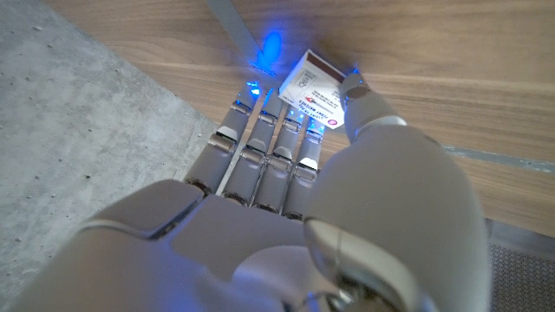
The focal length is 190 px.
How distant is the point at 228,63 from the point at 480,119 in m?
0.19

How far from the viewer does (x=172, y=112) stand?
33.6 cm

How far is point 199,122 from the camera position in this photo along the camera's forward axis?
0.39 metres

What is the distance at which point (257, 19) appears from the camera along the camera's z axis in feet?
0.37

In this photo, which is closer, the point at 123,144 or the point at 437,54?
the point at 437,54

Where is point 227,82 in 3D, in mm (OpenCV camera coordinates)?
(-58, -80, 207)

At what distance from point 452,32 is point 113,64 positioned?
0.35 m

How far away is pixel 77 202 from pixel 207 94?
0.22 metres

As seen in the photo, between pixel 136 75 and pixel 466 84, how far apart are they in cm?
36.5

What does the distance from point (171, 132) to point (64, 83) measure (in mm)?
136

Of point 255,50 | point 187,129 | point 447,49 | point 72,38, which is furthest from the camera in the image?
point 187,129

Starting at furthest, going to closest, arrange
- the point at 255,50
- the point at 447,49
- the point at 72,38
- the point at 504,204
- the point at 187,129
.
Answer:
the point at 187,129 > the point at 504,204 > the point at 72,38 > the point at 255,50 > the point at 447,49

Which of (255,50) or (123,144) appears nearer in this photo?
(255,50)

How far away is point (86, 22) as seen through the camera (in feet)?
0.66

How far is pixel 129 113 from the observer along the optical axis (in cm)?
28.5

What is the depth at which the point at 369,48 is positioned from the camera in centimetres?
10.3

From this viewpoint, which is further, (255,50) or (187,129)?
(187,129)

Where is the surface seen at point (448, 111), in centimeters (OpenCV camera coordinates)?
(10.9, -3.1, 12.5)

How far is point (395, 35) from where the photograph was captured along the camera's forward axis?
91mm

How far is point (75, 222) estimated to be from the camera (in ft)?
0.85

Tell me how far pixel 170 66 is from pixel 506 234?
0.56 meters

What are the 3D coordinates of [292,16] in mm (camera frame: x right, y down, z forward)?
(6, -72, 102)

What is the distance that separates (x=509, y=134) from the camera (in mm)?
125
